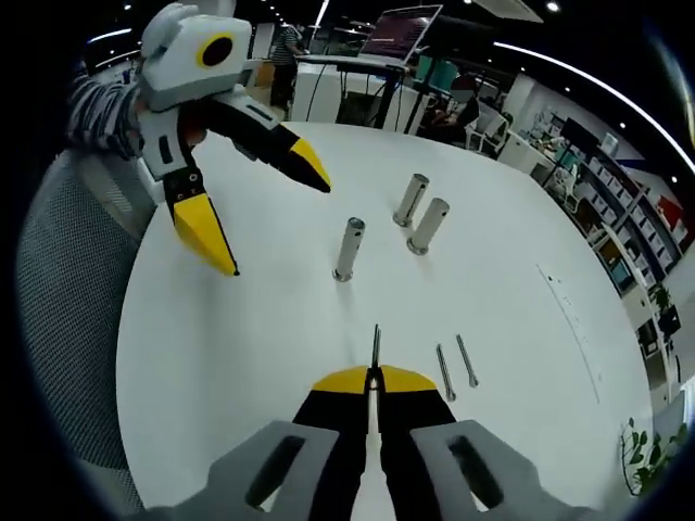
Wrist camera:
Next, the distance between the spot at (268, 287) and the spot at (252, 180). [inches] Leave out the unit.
6.7
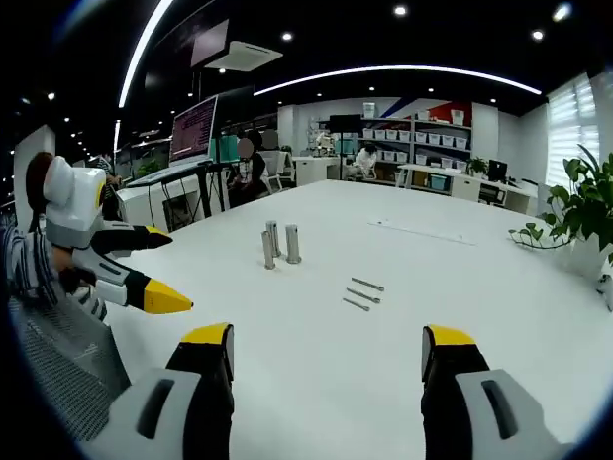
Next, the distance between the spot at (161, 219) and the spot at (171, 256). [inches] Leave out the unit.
63.7
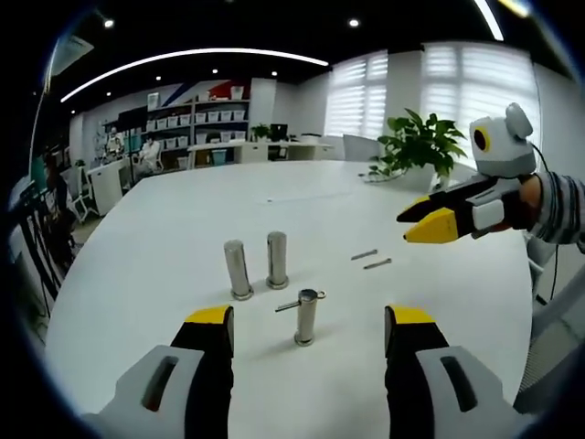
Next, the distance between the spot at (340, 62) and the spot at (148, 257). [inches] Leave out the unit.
186.6
